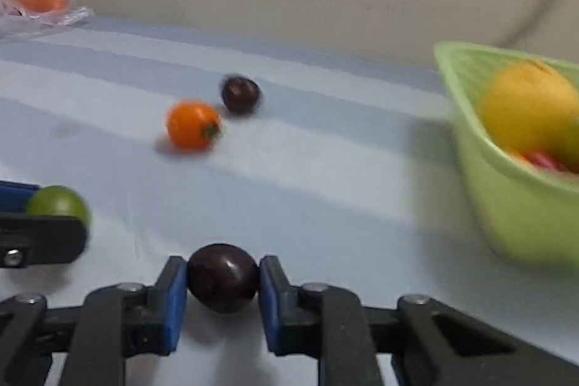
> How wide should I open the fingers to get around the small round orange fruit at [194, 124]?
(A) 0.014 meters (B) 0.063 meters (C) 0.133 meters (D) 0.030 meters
D
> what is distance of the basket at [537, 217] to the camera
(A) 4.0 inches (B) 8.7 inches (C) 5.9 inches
C
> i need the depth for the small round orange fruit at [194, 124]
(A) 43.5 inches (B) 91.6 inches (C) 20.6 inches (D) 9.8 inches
D
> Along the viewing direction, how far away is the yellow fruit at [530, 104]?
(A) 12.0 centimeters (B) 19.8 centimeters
B
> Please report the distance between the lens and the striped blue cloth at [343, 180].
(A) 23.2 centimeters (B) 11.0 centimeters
A
